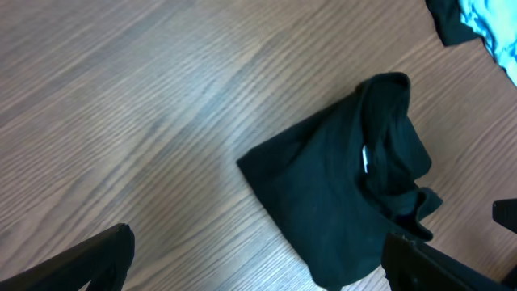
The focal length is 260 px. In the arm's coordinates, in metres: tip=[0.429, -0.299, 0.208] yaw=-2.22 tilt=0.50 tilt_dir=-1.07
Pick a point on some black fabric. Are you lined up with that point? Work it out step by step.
Black fabric: at (336, 206)
Spot straight below the gripper: (218, 175)
Gap right in the image ≈ 0.109 m
Gap up in the image ≈ -0.025 m
Image right, in the arm's axes = (cos(yaw), sin(yaw)) = (cos(-2.22), sin(-2.22)) = (-0.605, -0.797)
Image up, in the arm's axes = (-sin(yaw), cos(yaw)) = (0.797, -0.605)
Move = gap right × image right + gap up × image up = 0.109 × (-0.605, -0.797) + (-0.025) × (0.797, -0.605) = (-0.086, -0.072) m
Target = tip + move = (0.429, -0.299) + (-0.086, -0.072) = (0.343, -0.371) m
Distance to move = √((-0.086)² + (-0.072)²) = 0.112 m
Lined up (within 0.02 m)? 0.112 ≥ 0.02, so no
